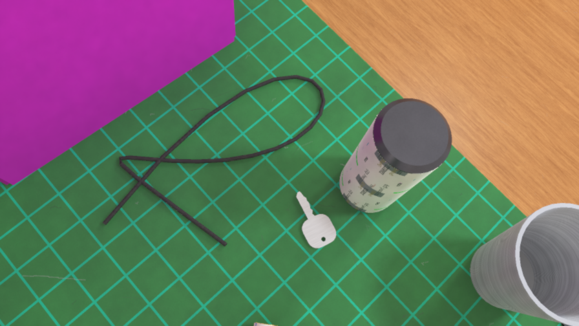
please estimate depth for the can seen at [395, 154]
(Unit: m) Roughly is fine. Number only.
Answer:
0.30
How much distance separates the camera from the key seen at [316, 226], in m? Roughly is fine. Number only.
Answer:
0.42
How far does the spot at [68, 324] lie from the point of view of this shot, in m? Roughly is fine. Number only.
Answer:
0.38
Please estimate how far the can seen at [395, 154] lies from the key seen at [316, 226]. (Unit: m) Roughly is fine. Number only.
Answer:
0.14
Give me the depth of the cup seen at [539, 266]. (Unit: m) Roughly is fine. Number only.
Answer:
0.41
